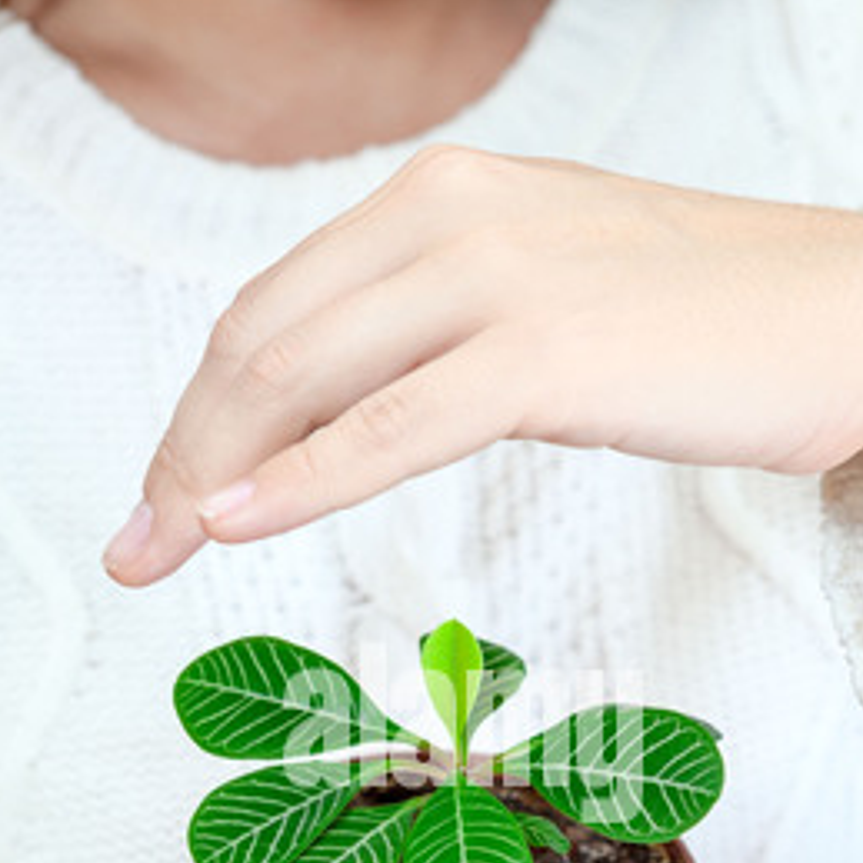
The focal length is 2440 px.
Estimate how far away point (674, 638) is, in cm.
75.7
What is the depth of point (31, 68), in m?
0.737
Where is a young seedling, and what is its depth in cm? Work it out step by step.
Location: (461, 788)
Endpoints: (194, 741), (714, 801)
Apparent span = √((714 − 194)² + (801 − 741)²) = 523 px
Actual span ≈ 11.6 cm
Depth = focal length × actual span / apparent span = 2440 × 11.6 / 523 = 54.1 cm
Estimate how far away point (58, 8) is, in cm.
75.8
